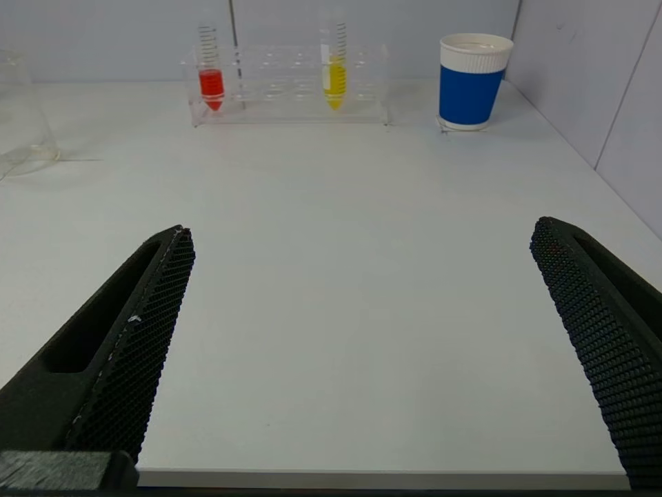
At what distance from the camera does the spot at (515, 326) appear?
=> 0.285 m
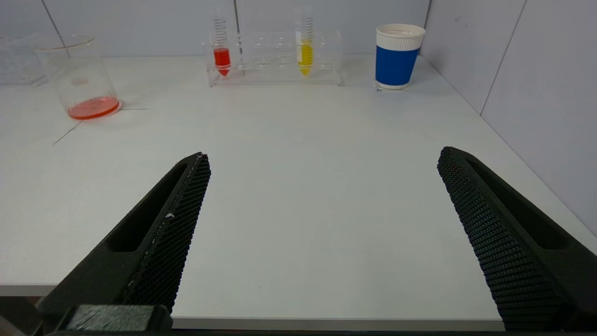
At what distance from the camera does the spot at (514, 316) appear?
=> 0.079 m
